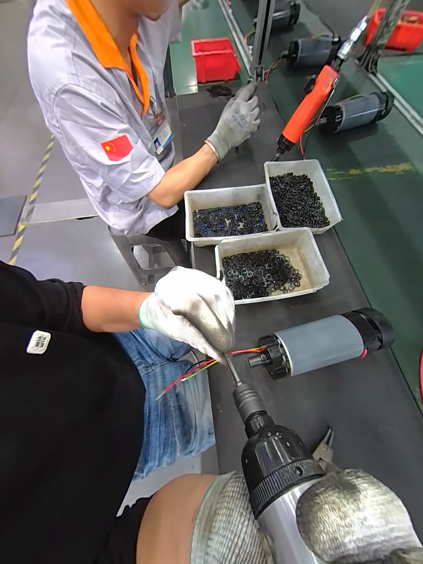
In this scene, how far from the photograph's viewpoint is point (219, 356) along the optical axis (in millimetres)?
182

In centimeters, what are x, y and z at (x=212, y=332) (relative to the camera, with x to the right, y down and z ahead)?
(0.1, 4.3, 15.8)

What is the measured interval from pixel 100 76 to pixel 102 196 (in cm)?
30.1

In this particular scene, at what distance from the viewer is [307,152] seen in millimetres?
607

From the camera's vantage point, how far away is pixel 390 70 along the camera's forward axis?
0.825 m

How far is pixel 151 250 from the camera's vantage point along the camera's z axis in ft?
4.469

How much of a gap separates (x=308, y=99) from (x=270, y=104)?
0.375 meters

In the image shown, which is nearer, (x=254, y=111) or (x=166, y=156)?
(x=254, y=111)

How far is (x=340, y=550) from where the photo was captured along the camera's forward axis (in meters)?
0.061

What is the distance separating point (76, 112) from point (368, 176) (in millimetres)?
737

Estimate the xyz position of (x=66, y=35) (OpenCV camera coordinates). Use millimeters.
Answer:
(-248, -420, 318)

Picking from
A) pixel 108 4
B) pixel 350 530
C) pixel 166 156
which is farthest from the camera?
pixel 166 156

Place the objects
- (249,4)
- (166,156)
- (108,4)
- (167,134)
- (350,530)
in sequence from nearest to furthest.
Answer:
(350,530), (108,4), (167,134), (166,156), (249,4)

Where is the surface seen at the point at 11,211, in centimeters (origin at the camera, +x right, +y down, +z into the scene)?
(-162.6, -57.7, 152.1)

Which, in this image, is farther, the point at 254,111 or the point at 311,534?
the point at 254,111

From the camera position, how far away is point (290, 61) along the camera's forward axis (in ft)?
2.512

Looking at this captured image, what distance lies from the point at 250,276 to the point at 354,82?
1007 millimetres

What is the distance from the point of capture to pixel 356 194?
528 millimetres

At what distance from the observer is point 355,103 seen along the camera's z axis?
1.913ft

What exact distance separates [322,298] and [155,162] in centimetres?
49.8

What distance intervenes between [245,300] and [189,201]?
29.6cm

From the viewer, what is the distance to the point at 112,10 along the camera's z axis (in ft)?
1.127

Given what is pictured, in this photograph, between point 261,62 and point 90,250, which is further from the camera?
point 90,250
